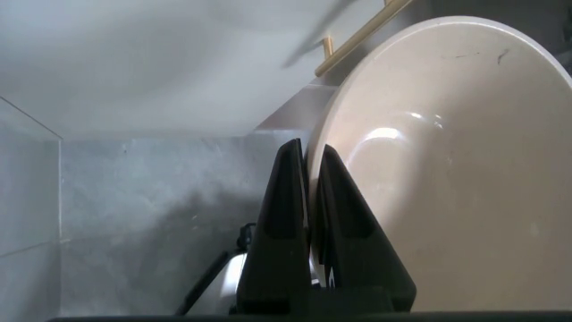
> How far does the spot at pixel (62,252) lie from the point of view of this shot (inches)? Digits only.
25.7
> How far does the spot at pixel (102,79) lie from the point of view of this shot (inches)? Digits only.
12.6
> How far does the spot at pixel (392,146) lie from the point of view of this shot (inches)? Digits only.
6.6
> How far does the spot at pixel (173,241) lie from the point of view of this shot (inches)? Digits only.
29.4
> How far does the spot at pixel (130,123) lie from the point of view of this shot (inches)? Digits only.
20.1
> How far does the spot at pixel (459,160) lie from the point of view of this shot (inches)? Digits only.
6.5
